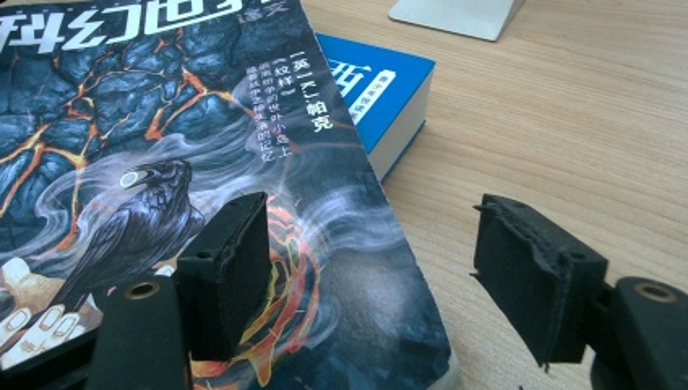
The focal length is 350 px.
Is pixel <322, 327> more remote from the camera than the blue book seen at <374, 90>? No
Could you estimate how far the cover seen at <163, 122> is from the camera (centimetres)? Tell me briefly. 14.3 centimeters.
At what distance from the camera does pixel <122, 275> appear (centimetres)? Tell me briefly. Roughly 9.5 centimeters.
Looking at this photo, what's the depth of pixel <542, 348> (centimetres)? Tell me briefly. 6.8 centimeters from the camera.
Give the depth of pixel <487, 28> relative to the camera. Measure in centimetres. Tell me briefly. Estimated at 23.5 centimeters.
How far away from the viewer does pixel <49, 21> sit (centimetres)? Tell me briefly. 21.0 centimeters or so.
